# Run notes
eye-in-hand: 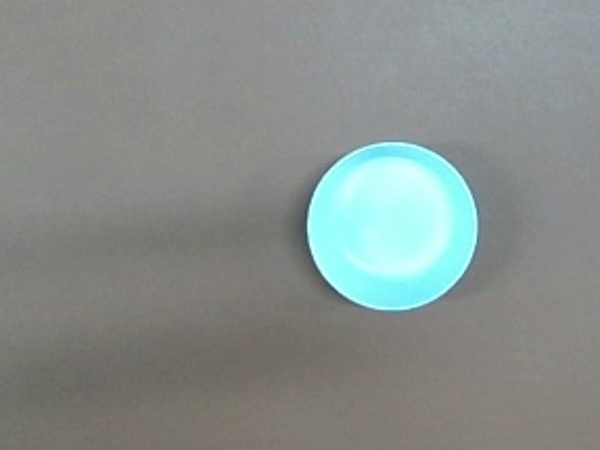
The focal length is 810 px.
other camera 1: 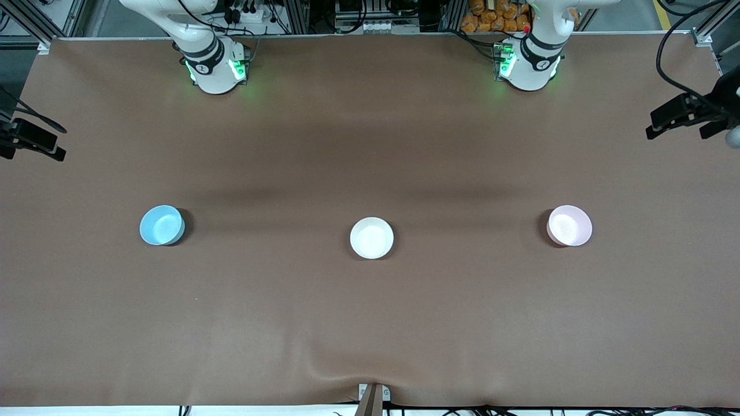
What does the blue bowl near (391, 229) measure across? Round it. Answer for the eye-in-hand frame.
13cm.
